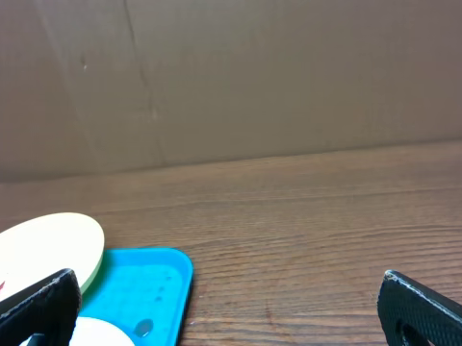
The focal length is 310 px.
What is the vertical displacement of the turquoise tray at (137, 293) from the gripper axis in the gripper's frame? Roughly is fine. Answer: I'd say 19 cm down.
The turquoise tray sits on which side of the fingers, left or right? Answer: From what I can see, left.
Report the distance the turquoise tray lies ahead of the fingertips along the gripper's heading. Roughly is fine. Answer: Looks like 18 cm.
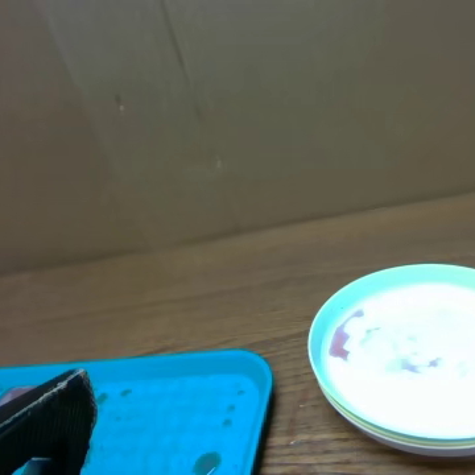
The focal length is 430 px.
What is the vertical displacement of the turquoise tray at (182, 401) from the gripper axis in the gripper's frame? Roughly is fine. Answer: I'd say 20 cm down.
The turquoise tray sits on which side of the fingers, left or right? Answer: From what I can see, left.
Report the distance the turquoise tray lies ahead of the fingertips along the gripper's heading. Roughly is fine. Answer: Looks like 20 cm.
